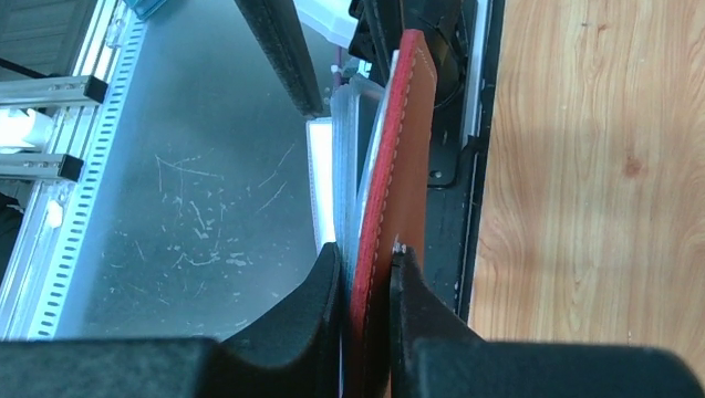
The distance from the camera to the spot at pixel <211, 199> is 52.7 cm.
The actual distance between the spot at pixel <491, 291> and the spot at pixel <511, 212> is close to 6.7 cm.
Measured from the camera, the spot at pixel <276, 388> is 5.0 cm away.
